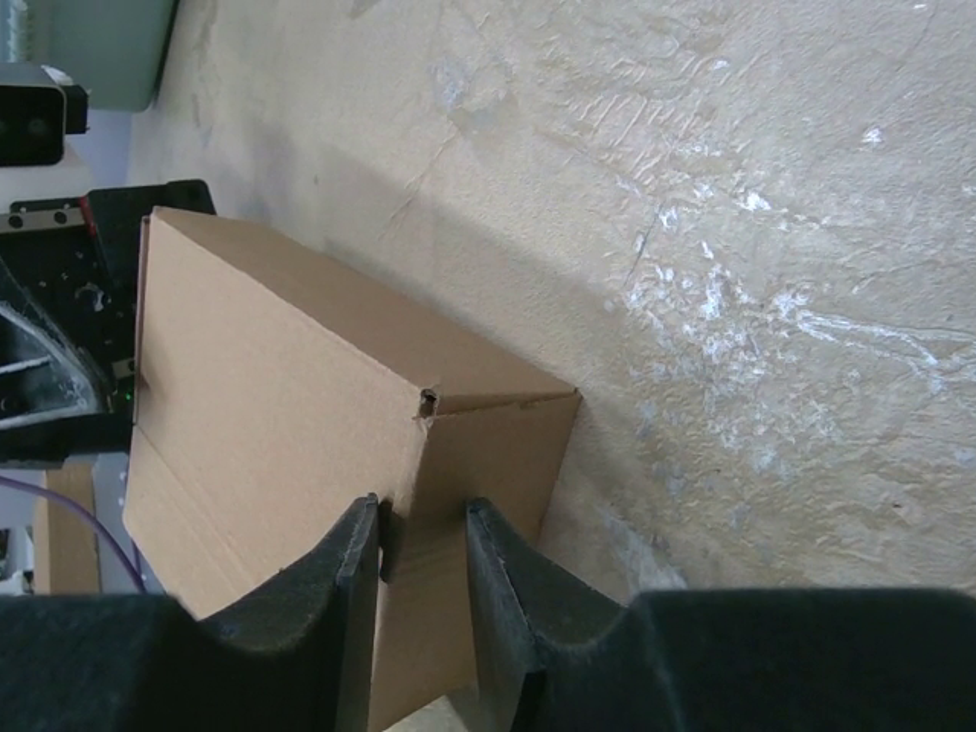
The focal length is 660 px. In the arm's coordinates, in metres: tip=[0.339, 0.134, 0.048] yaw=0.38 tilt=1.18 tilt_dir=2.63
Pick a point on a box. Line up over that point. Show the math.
Box: at (325, 397)
Going straight down, the gripper lands at: (423, 536)
Error right in the image ≈ -0.029 m
Error up in the image ≈ 0.031 m
Image right, in the arm's axes = (cos(yaw), sin(yaw)) = (cos(0.38), sin(0.38)) = (0.929, 0.371)
Image up, in the arm's axes = (-sin(yaw), cos(yaw)) = (-0.371, 0.929)
Move = error right × image right + error up × image up = -0.029 × (0.929, 0.371) + 0.031 × (-0.371, 0.929) = (-0.038, 0.018) m
New position = tip + move = (0.339, 0.134) + (-0.038, 0.018) = (0.301, 0.152) m
Distance to move = √((-0.038)² + 0.018²) = 0.042 m
Already lined up (within 0.02 m)? 0.042 ≥ 0.02, so no
